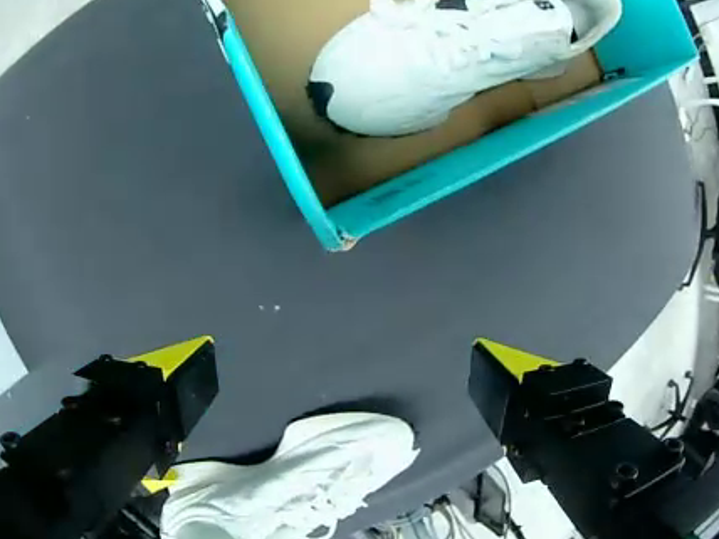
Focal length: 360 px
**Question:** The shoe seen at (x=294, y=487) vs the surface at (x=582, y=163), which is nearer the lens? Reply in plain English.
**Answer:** Of the shoe seen at (x=294, y=487) and the surface at (x=582, y=163), the camera is closer to the shoe seen at (x=294, y=487).

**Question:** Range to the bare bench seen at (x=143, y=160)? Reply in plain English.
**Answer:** The camera sees the bare bench seen at (x=143, y=160) at a depth of 25.3 cm.

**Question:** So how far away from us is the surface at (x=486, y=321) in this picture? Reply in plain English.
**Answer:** Relative to the camera, the surface at (x=486, y=321) sits at a depth of 35.4 cm.

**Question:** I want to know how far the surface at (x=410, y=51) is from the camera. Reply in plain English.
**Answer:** The range from the camera to the surface at (x=410, y=51) is 20.6 cm.

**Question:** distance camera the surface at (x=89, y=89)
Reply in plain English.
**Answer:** The surface at (x=89, y=89) is at a depth of 22.4 cm.

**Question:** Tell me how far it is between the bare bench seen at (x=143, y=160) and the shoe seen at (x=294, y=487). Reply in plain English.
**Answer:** The Euclidean distance from the bare bench seen at (x=143, y=160) to the shoe seen at (x=294, y=487) measures 31.3 cm.

